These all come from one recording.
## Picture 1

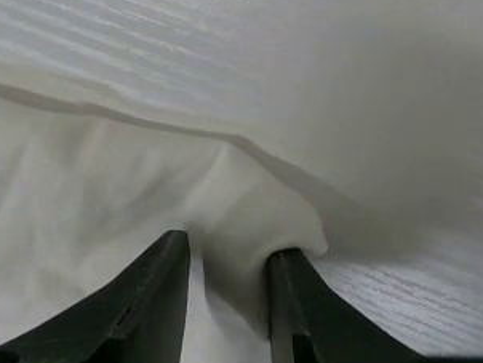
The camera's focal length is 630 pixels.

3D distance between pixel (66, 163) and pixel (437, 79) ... 89 millimeters
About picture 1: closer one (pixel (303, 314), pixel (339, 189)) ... Pixel (303, 314)
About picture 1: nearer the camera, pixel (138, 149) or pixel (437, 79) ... Pixel (437, 79)
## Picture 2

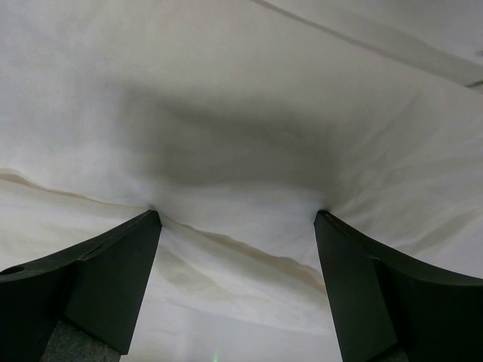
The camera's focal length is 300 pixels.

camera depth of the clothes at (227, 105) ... 111 millimeters
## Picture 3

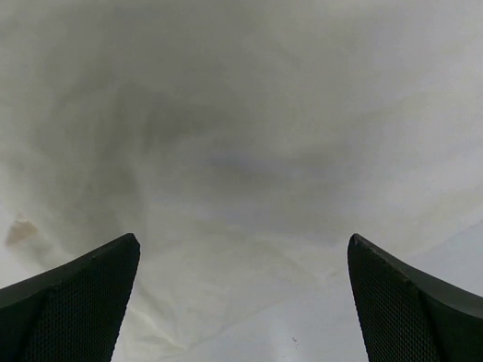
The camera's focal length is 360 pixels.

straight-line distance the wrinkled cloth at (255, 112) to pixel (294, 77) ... 21 millimeters
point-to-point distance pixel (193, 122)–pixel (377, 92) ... 78 millimeters
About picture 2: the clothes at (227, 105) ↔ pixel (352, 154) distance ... 54 millimeters
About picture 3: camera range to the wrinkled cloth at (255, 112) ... 149 millimeters
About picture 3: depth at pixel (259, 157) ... 161 millimeters
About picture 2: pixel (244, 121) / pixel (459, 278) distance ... 83 millimeters
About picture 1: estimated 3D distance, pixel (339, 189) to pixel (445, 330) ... 43 millimeters
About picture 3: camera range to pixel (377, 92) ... 153 millimeters
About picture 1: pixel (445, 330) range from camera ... 149 millimeters
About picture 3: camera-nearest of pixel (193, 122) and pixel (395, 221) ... Pixel (193, 122)
